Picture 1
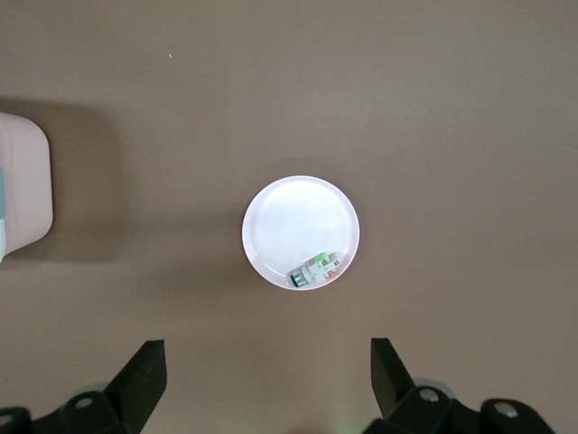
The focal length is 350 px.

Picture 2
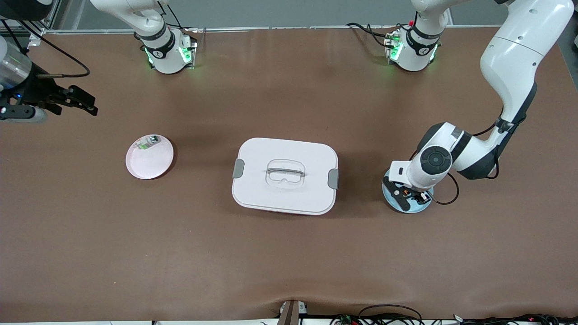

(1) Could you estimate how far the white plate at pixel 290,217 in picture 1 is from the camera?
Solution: Approx. 561 mm.
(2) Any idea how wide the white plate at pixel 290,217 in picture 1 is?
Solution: Approx. 186 mm.
